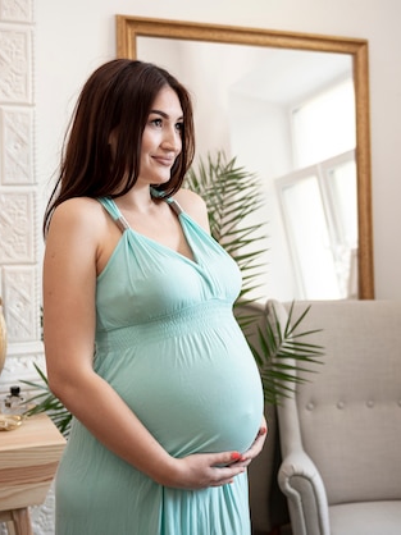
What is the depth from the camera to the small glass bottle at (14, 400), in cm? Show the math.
Opposite edges: (13, 385), (13, 414)
Physical size across the view ≈ 9.2 cm
Size in pixels = 414 - 385 = 29 px
Focal length ≈ 750 px
Depth = focal length * physical size / size in pixels = 750 * 9.2 / 29 = 237.9 cm
